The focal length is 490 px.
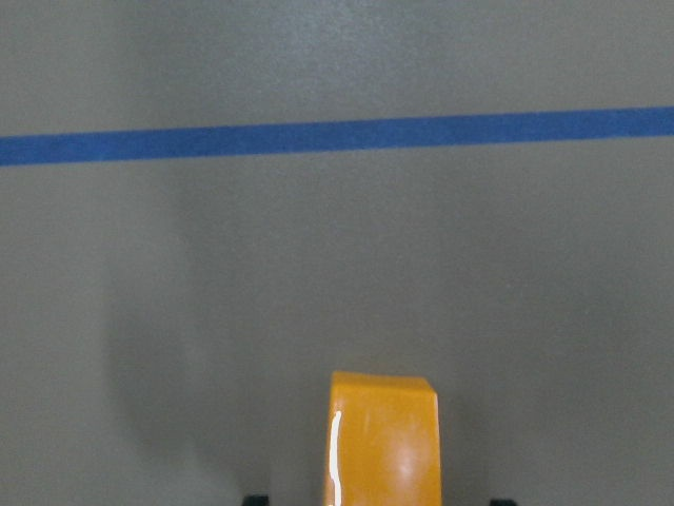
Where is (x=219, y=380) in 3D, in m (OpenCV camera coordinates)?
(-0.040, 0.043, 0.162)

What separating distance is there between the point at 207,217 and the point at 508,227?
0.101 metres

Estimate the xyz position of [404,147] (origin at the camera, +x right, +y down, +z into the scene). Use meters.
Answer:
(0.023, -0.035, 0.165)

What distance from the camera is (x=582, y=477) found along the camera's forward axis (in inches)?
6.40

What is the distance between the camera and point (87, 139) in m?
0.164

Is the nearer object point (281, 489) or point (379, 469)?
point (379, 469)

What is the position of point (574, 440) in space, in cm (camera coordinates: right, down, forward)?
(7.9, 6.3, 16.3)

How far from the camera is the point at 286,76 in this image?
0.165 m

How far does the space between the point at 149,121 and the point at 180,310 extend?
0.065 m

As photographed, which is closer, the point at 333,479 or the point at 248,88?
the point at 333,479

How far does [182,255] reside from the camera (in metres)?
0.164

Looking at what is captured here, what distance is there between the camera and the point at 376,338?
0.536ft

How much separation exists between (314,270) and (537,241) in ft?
0.249

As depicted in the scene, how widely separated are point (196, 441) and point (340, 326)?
61 mm

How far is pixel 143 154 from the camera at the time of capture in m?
0.164

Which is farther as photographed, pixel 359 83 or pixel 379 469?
pixel 359 83

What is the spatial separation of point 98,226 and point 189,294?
0.038m

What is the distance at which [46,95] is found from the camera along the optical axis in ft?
0.540

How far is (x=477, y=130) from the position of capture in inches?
6.51

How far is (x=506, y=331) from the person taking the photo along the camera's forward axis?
0.164 meters

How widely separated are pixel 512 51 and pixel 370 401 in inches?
4.92
